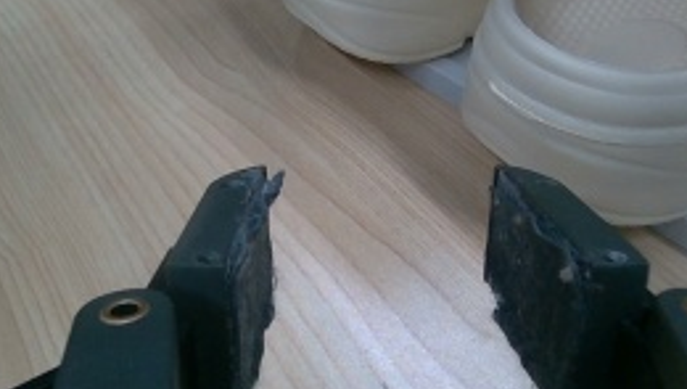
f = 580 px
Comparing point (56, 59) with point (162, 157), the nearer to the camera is point (162, 157).
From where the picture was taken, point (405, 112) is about 0.230 m away.
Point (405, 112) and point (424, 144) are 0.018 m apart.
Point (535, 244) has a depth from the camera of 0.086 m.
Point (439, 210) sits 0.201 m from the camera.
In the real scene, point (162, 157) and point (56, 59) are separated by 0.094 m, point to point.
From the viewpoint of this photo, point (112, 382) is 0.058 m away.
